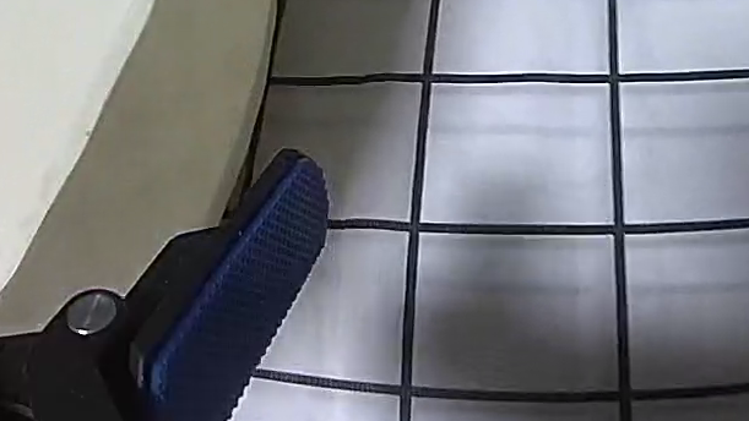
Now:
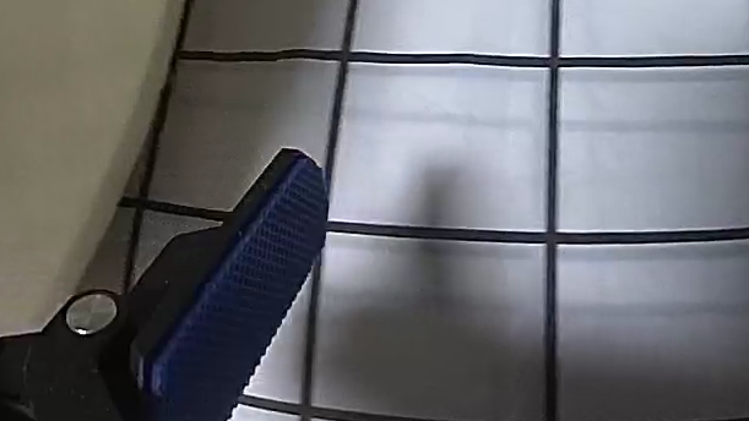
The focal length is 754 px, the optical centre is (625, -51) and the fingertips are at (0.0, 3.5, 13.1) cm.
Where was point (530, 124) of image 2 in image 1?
[595, 133]
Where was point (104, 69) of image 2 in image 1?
[219, 95]
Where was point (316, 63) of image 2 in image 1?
[401, 85]
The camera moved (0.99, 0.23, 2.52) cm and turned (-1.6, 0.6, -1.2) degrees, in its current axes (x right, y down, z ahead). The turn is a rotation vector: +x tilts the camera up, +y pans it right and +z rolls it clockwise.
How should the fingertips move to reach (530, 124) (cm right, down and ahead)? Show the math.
Match in image 1: (595, 133)
Lens distortion: small
Without the rotation = (595, 133) rotated by (1.6, -0.6, 1.2) degrees = (584, 110)
Disparity in x = 584 - 530 = 54 px
Pixels from centre = 584 - 625 = -41 px
Depth = (focal length * move right - pixels from centre * move ahead) / disparity = (754 * 0.99 - (-41) * 2.52) / 54 = (746.46 - (-103.32)) / 54 = 849.78 / 54 = 15.7 cm
Right of the camera = (x - centre x) * depth / focal length = (530 - 625) * 15.7 / 754 = -2.0 cm
Down from the camera = (y - centre y) * depth / focal length = (124 - (-51)) * 15.7 / 754 = 3.6 cm
From the fingertips = (right, down, depth) - fingertips = (-2.0, 3.6, 15.7) - (0.0, 3.5, 13.1) = (-2.0, 0.1, 2.6) cm
Would the fingertips close on that exact spot? no
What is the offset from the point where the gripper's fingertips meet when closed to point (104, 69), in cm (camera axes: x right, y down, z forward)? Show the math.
Match in image 1: (219, 95)
Lens distortion: too large to triangulate
Estimated depth ~ 11.5 cm
Right of the camera ~ -9.7 cm
Down from the camera ~ 2.2 cm
From the fingertips = (right, down, depth) - fingertips = (-9.7, 2.2, 11.5) - (0.0, 3.5, 13.1) = (-9.7, -1.3, -1.6) cm
Would the fingertips close on that exact spot? no
